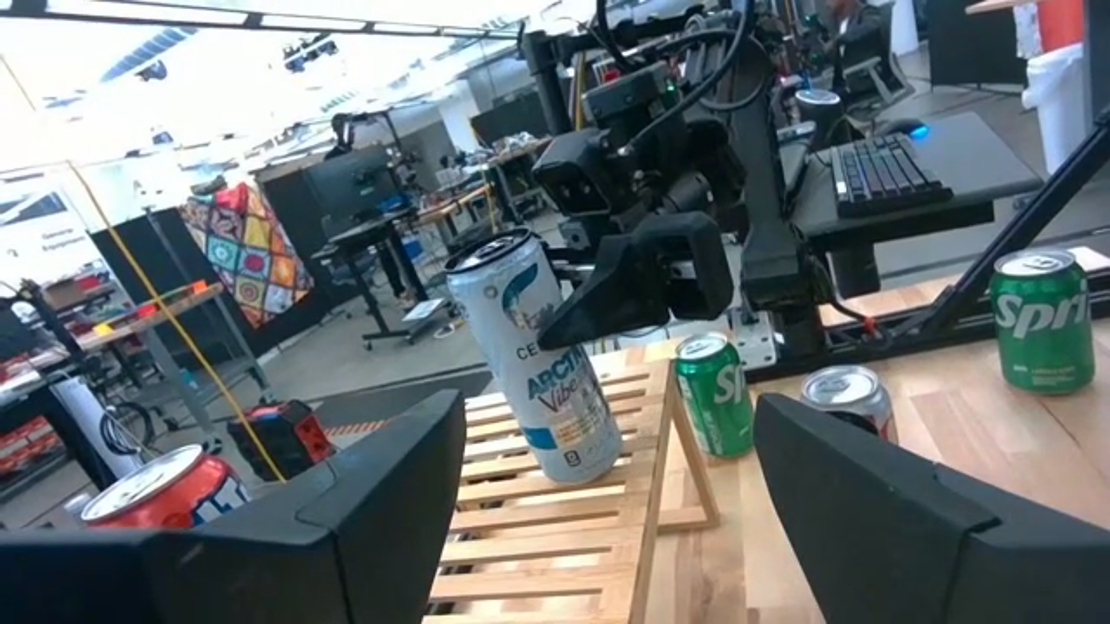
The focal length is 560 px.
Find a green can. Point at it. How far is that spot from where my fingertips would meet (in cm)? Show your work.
Where the fingertips would meet: pixel (612, 415), depth ≈ 11.0 cm
Green can: pixel (1044, 321), depth ≈ 47.5 cm
Ahead = object depth - fingertip depth = 47.5 - 11.0 = 36.5 cm
Right of the fingertips ≈ 40.5 cm
Down from the fingertips ≈ -1.5 cm
Distance = √(ahead² + right² + down²) = √(36.5² + 40.5² + (-1.5)²) = 54.5 cm
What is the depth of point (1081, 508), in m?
0.398
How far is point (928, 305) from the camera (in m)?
0.657
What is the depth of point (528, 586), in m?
0.285
